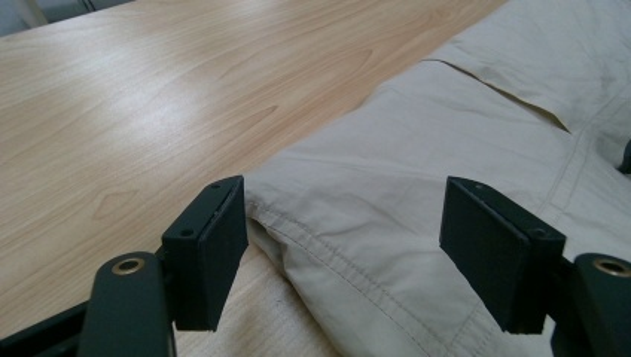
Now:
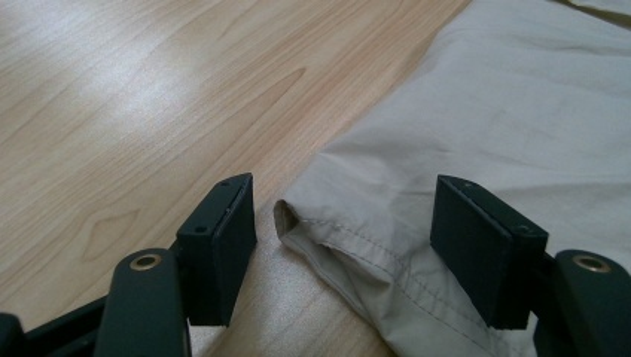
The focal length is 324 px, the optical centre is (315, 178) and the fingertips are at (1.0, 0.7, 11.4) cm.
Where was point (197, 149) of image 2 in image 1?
[187, 154]
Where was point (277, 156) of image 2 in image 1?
[243, 164]
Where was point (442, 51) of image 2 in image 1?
[375, 97]
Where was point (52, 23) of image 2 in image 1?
[97, 58]
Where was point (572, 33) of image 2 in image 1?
[472, 100]
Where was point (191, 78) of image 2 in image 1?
[192, 105]
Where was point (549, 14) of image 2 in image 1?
[460, 84]
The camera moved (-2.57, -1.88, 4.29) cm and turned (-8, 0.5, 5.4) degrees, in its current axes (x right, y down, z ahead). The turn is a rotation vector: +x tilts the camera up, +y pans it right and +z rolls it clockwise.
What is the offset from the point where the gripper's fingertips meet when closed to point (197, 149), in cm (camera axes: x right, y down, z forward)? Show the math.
In image 1: (187, 154)
Lens distortion: small
Corrected for the turn = (187, 154) rotated by (8, -0.5, -5.4) degrees = (178, 120)
Shift in y = 120 - 149 = -29 px
Pixels from centre = 120 - 178 = -58 px
Depth = (focal length * move down - pixels from centre * move ahead) / shift = (324 * (-1.88) - (-58) * 4.29) / (-29) = (-609.12 - (-248.82)) / (-29) = -360.3 / (-29) = 12.4 cm
Right of the camera = (x - centre x) * depth / focal length = (197 - 315) * 12.4 / 324 = -4.5 cm
Down from the camera = (y - centre y) * depth / focal length = (149 - 178) * 12.4 / 324 = -1.1 cm
Offset = (right, down, depth) - fingertips = (-4.5, -1.1, 12.4) - (1.0, 0.7, 11.4) = (-5.5, -1.8, 1.0) cm
Between the fingers? no
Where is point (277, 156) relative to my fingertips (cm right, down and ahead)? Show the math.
In image 1: (243, 164)
Lens distortion: small
Corrected for the turn = (243, 164) rotated by (8, -0.5, -5.4) degrees = (236, 125)
Shift in x = 236 - 277 = -41 px
Pixels from centre = 236 - 315 = -79 px
Depth = (focal length * move right - pixels from centre * move ahead) / shift = (324 * (-2.57) - (-79) * 4.29) / (-41) = (-832.68 - (-338.91)) / (-41) = -493.77 / (-41) = 12.0 cm
Right of the camera = (x - centre x) * depth / focal length = (277 - 315) * 12.0 / 324 = -1.4 cm
Down from the camera = (y - centre y) * depth / focal length = (156 - 178) * 12.0 / 324 = -0.8 cm
Offset = (right, down, depth) - fingertips = (-1.4, -0.8, 12.0) - (1.0, 0.7, 11.4) = (-2.4, -1.5, 0.6) cm
Between the fingers? maybe
